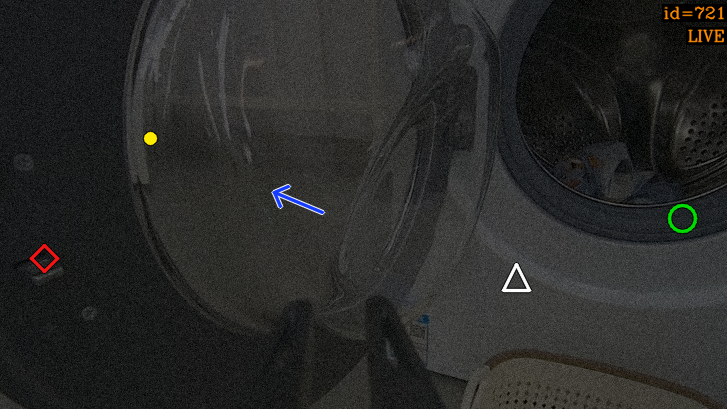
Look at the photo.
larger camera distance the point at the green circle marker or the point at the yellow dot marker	the point at the green circle marker
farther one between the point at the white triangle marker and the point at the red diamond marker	the point at the white triangle marker
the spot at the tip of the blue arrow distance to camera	21.6 cm
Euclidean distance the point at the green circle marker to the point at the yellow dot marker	49.3 cm
